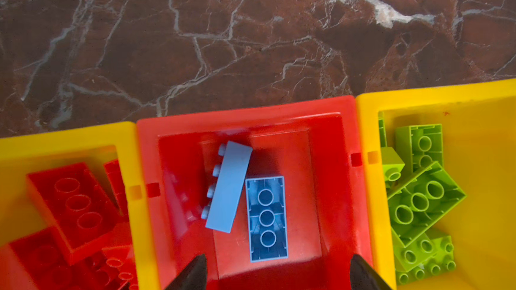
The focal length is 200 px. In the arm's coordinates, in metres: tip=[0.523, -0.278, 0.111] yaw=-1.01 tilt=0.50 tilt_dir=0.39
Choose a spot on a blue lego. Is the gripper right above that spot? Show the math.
Blue lego: at (264, 189)
Where the gripper would land: (267, 221)
Gap right in the picture: about -0.003 m
Gap up in the picture: about 0.025 m
Picture right, in the arm's axes = (cos(yaw), sin(yaw)) = (cos(-1.01), sin(-1.01)) = (0.532, -0.847)
Picture up, in the arm's axes = (-sin(yaw), cos(yaw)) = (0.847, 0.532)
Move = gap right * picture right + gap up * picture up = -0.003 * (0.532, -0.847) + 0.025 * (0.847, 0.532) = (0.020, 0.016) m
Target = tip + move = (0.523, -0.278) + (0.020, 0.016) = (0.543, -0.262) m
Distance to move = sqrt(0.020^2 + 0.016^2) = 0.026 m
Lined up (within 0.02 m)? 0.026 >= 0.02, so no
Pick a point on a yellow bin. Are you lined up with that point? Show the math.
Yellow bin: at (487, 115)
Where the gripper would land: (267, 221)
Gap right in the picture: about 0.161 m
Gap up in the picture: about 0.078 m
Picture right, in the arm's axes = (cos(yaw), sin(yaw)) = (cos(-1.01), sin(-1.01)) = (0.532, -0.847)
Picture up, in the arm's axes = (-sin(yaw), cos(yaw)) = (0.847, 0.532)
Move = gap right * picture right + gap up * picture up = 0.161 * (0.532, -0.847) + 0.078 * (0.847, 0.532) = (0.152, -0.095) m
Target = tip + move = (0.523, -0.278) + (0.152, -0.095) = (0.675, -0.373) m
Distance to move = sqrt(0.152^2 + (-0.095)^2) = 0.179 m
Lined up (within 0.02 m)? 0.179 >= 0.02, so no
